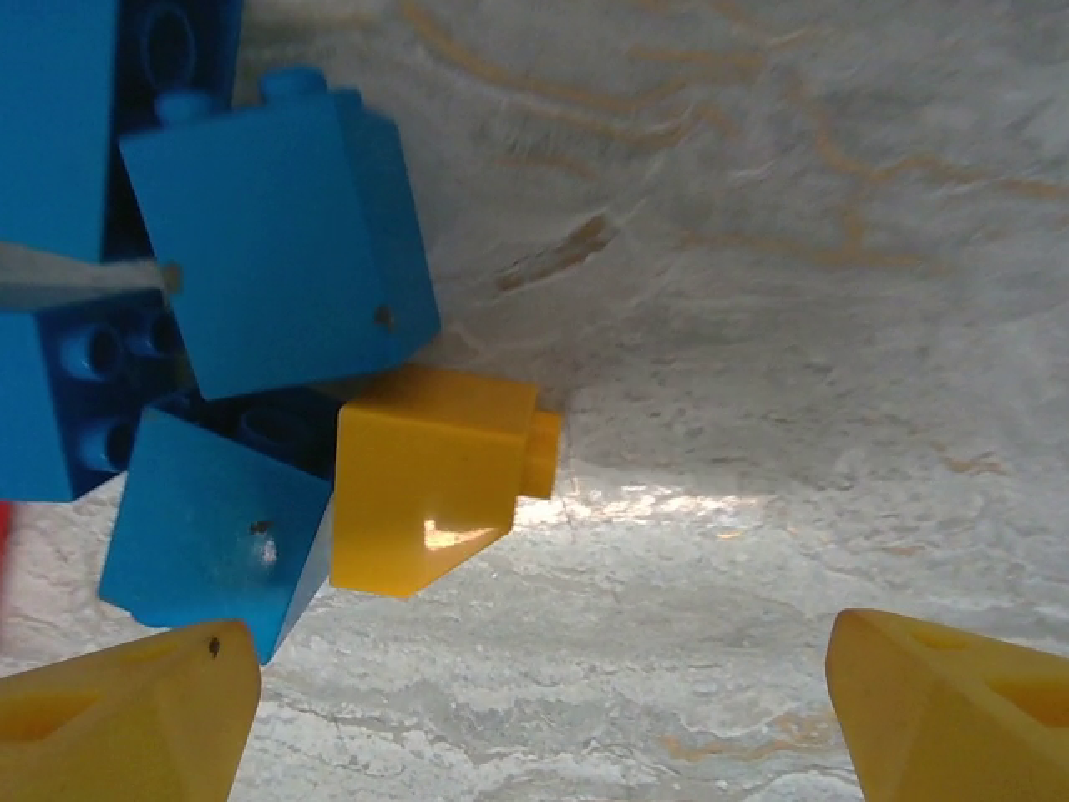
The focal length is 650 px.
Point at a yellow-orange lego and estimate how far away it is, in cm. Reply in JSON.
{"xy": [440, 446], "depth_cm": 9.8}
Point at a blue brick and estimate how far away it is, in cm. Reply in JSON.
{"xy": [87, 355], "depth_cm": 10.2}
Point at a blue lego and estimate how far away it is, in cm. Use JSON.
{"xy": [279, 208], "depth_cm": 8.9}
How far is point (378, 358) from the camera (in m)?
0.095
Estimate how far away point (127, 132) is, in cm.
9.2
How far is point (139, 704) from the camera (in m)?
0.068
